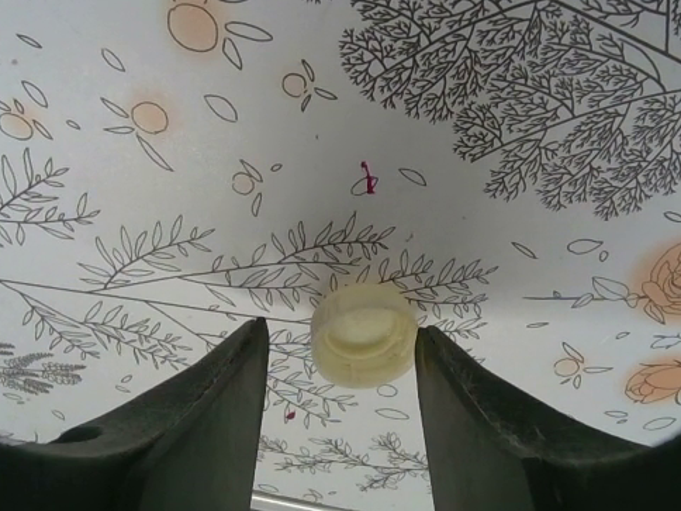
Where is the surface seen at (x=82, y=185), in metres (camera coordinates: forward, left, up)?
(0.143, 0.066, 0.018)

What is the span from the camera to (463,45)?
0.12 m

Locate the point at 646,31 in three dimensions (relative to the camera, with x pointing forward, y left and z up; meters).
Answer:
(0.114, -0.064, 0.047)

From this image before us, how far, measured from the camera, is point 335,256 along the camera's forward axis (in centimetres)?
15.0

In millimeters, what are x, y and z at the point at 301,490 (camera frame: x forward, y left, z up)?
(210, 15, -90)

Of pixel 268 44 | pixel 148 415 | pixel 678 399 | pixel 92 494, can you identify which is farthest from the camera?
pixel 678 399

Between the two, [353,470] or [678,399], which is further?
[353,470]

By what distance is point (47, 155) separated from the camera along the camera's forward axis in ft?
0.46

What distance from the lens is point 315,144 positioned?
13.2 cm

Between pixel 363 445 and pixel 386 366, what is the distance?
0.182 ft

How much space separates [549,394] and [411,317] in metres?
0.06

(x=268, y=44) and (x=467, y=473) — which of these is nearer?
(x=467, y=473)

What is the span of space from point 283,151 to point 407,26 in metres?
0.04

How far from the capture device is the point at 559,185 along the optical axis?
0.440 feet

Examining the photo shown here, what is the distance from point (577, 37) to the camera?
0.12m

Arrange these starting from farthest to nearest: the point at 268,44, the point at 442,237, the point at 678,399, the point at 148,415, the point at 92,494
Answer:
1. the point at 678,399
2. the point at 442,237
3. the point at 268,44
4. the point at 148,415
5. the point at 92,494

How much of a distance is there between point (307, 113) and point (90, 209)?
0.211 feet

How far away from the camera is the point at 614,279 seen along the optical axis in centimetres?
14.8

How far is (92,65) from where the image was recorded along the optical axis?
0.12 metres

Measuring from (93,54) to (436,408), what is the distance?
108 millimetres

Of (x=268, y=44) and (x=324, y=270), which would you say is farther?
(x=324, y=270)

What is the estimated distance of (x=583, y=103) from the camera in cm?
12.3

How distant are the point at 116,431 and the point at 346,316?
8.3cm
